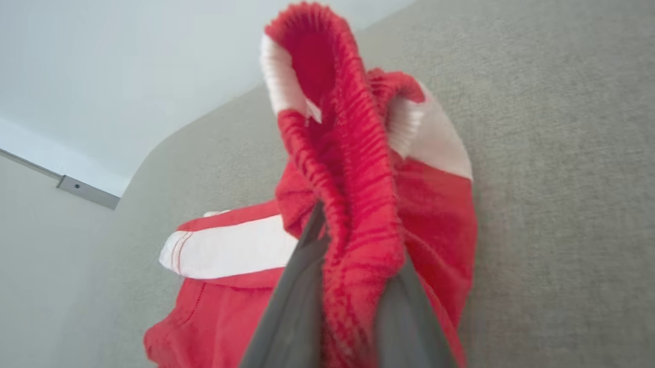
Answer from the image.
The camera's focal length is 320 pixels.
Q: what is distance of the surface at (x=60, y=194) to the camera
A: 40.1 inches
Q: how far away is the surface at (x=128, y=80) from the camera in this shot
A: 26.5 inches
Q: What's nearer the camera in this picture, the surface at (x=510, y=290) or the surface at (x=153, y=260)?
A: the surface at (x=510, y=290)
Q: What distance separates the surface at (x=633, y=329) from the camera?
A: 3.8 inches
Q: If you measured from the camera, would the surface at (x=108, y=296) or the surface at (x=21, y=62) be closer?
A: the surface at (x=108, y=296)
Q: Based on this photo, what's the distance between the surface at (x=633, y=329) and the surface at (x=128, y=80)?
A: 31.7 inches
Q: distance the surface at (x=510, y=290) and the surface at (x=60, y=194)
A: 49.2 inches
